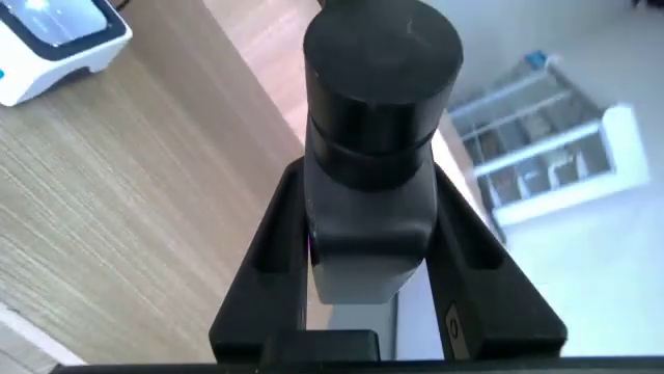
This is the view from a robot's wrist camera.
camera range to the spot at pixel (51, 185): 27 cm.
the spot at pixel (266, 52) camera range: 55 cm.
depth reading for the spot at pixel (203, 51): 49 cm.
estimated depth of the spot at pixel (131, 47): 38 cm.
